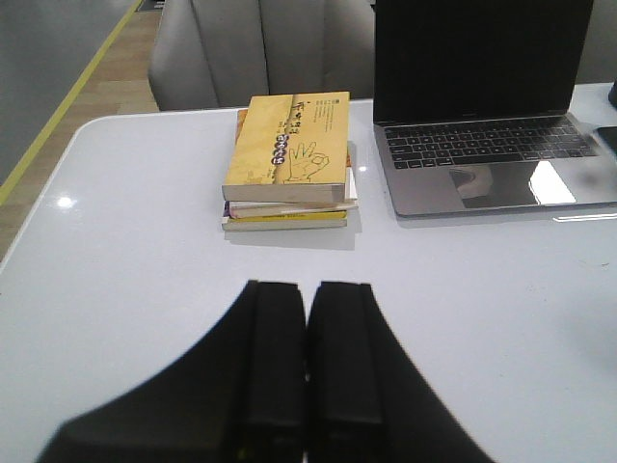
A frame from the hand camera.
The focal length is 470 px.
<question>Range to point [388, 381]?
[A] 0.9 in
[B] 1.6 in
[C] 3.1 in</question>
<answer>[C] 3.1 in</answer>
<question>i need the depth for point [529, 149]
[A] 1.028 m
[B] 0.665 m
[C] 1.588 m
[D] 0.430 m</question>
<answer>[B] 0.665 m</answer>
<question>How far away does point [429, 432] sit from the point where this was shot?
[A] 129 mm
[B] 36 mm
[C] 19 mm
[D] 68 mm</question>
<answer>[D] 68 mm</answer>
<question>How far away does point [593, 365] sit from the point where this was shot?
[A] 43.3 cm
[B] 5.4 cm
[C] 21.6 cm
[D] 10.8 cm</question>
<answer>[A] 43.3 cm</answer>
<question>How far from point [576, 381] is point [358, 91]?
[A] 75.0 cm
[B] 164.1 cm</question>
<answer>[A] 75.0 cm</answer>
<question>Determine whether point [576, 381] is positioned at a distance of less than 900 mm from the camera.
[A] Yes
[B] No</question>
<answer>[A] Yes</answer>
